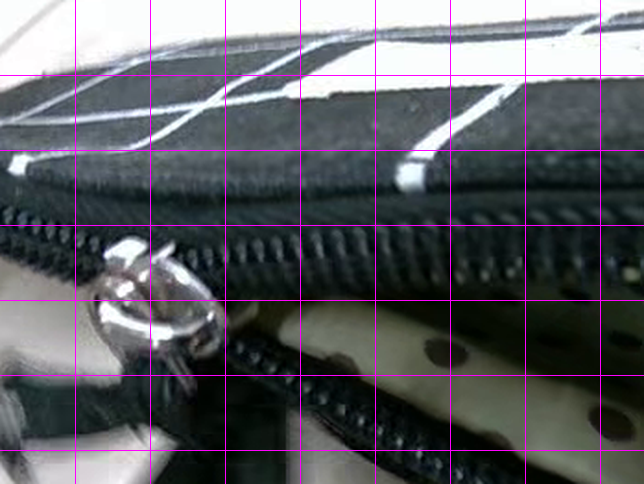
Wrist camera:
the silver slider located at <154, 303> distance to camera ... 0.067 meters
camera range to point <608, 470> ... 0.061 meters
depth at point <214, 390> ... 0.072 meters
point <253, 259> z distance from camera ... 0.062 meters
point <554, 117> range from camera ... 0.066 meters
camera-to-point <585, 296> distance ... 0.079 meters
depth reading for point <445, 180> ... 0.060 meters
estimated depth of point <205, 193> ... 0.067 meters
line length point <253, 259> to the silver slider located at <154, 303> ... 0.012 meters
